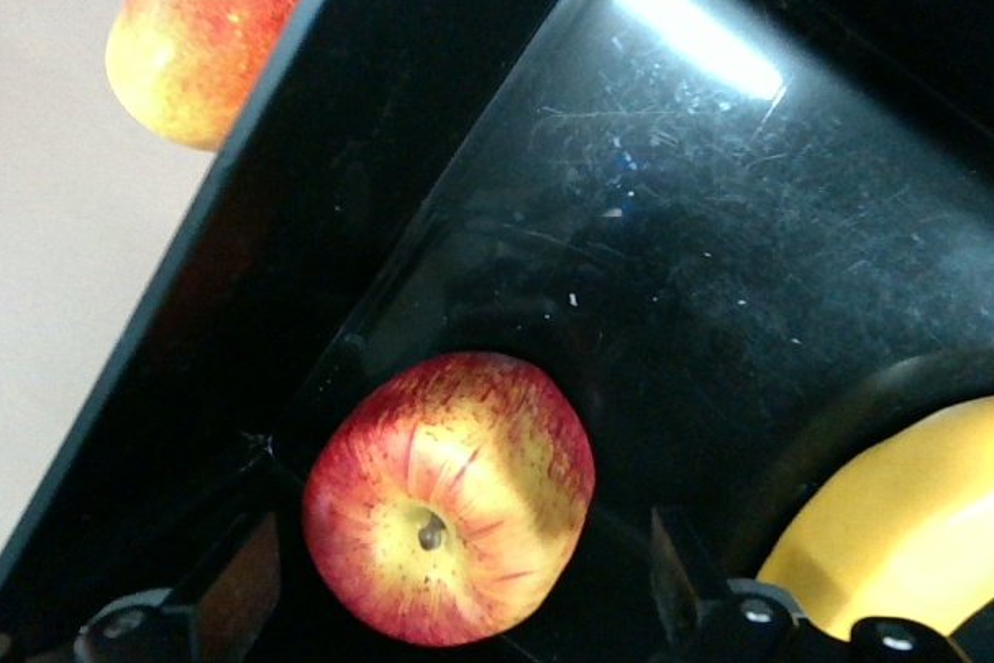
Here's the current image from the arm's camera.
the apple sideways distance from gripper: Left 3 millimetres.
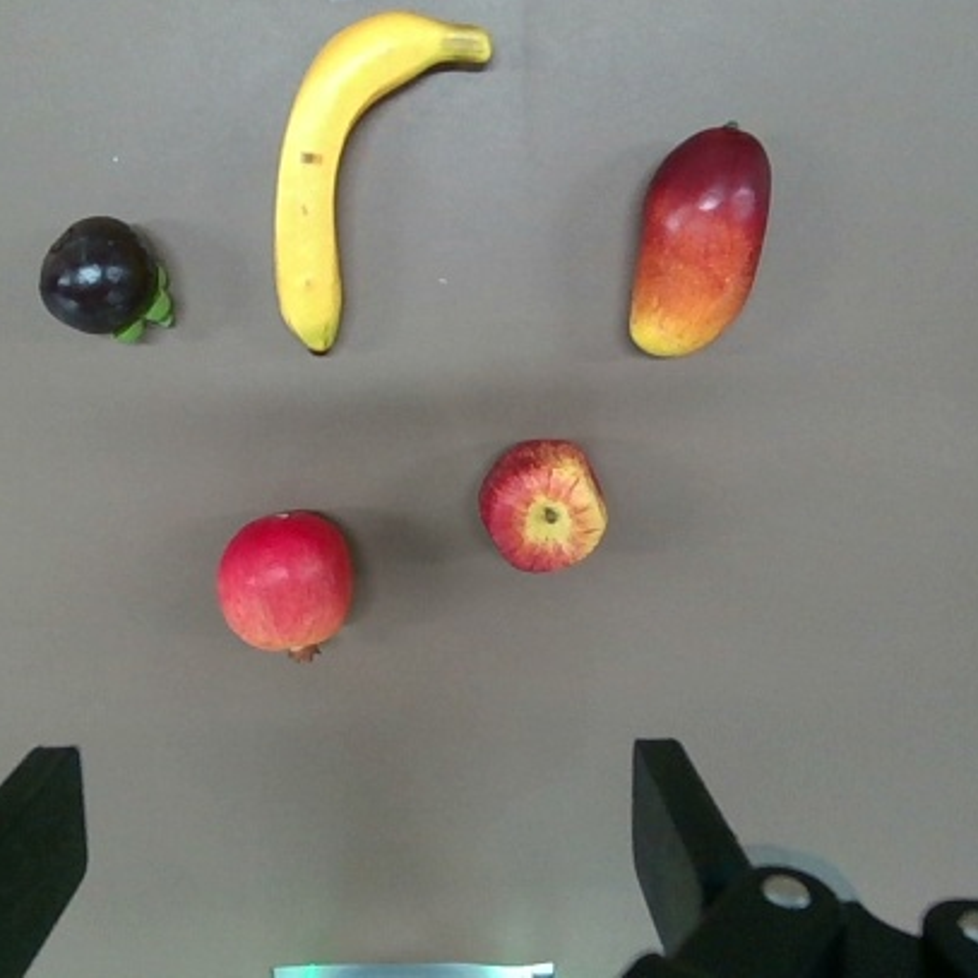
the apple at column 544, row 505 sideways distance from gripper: Right 74 millimetres.
